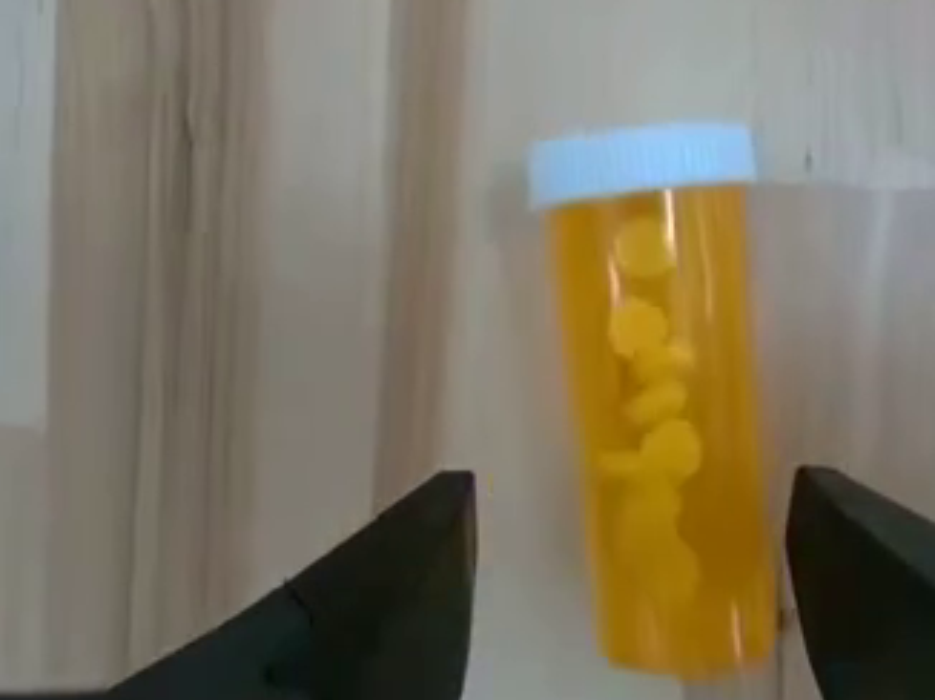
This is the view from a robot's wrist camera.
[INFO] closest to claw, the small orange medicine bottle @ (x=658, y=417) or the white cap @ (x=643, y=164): the small orange medicine bottle
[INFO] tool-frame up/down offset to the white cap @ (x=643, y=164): up by 38 mm
